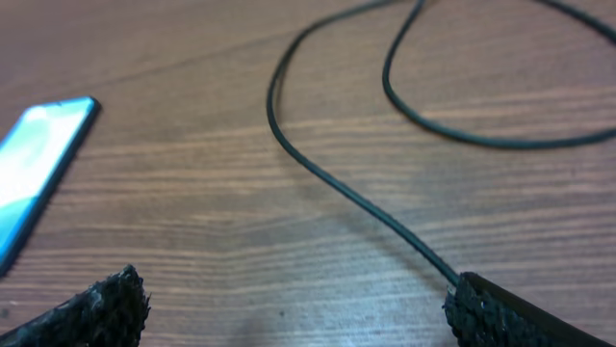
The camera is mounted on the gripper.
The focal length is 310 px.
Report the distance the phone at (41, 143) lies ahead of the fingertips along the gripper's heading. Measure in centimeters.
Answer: 16.6 cm in the pointing direction.
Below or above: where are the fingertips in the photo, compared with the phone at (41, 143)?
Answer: The fingertips appear below the phone at (41, 143) in the photo.
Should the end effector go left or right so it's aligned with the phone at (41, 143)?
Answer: Left for the phone at (41, 143).
